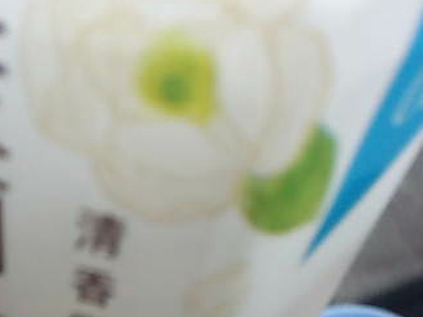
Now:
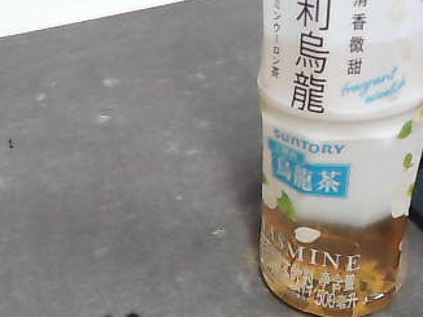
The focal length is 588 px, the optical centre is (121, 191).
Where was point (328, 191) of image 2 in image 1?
out of view
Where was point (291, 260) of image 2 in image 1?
out of view
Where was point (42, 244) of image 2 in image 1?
out of view
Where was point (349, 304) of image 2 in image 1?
out of view
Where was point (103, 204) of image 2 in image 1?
out of view
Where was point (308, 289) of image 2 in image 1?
out of view
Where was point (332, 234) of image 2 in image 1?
out of view
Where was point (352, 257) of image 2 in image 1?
out of view
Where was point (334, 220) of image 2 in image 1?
out of view
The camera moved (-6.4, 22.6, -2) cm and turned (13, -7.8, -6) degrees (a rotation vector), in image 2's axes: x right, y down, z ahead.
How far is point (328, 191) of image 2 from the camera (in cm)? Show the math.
In image 1: out of view, so can't triangulate
Depth by eye ≈ 23.5 cm
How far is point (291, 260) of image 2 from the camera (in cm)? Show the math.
In image 1: out of view, so can't triangulate
Depth by eye ≈ 26.4 cm
